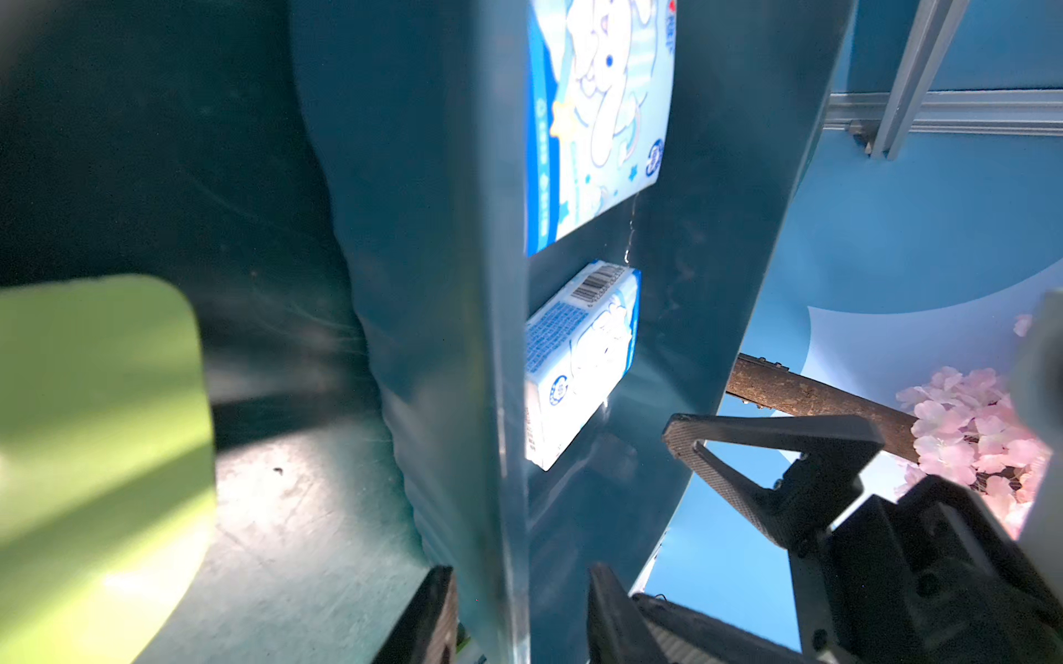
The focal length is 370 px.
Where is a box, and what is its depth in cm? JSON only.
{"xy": [581, 330], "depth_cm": 13.4}
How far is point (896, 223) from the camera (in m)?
0.561
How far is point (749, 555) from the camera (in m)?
0.695
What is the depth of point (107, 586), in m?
0.073
